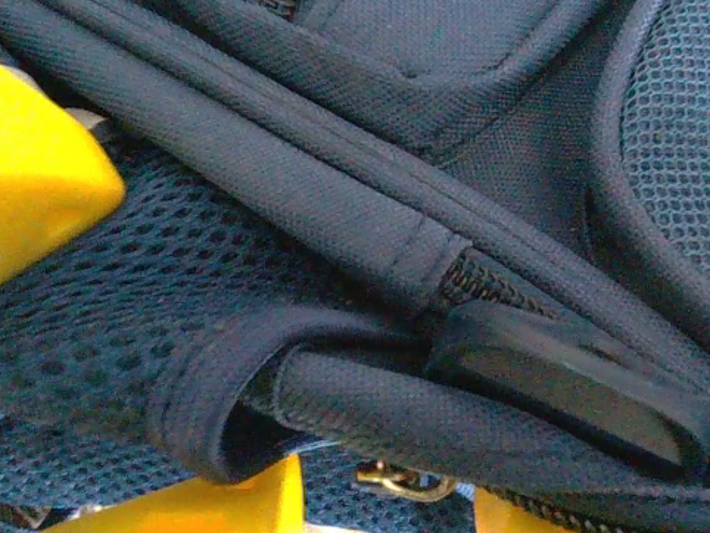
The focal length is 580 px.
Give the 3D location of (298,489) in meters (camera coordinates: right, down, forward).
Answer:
(-0.009, 0.035, 0.091)

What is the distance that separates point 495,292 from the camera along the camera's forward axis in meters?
0.08

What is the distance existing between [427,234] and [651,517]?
0.04 m

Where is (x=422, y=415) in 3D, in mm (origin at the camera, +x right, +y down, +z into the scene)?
(8, 17, 67)

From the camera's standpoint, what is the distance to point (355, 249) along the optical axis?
8.2 cm

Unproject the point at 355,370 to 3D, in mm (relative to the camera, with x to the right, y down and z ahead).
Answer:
(0, 13, 71)

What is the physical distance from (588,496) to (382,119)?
65 mm

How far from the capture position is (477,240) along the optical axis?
0.08 meters

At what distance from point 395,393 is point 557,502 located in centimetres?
2.2

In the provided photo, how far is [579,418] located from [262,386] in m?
0.04

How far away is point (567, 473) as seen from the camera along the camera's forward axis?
2.48 inches

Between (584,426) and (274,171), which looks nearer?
(584,426)

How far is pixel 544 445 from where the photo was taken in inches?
2.59

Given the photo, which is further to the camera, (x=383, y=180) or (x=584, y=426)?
(x=383, y=180)

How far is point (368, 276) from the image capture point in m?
0.08

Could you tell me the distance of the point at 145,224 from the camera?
88 mm

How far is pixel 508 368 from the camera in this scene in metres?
0.07

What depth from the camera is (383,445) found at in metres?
0.07

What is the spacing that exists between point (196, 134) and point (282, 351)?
40mm
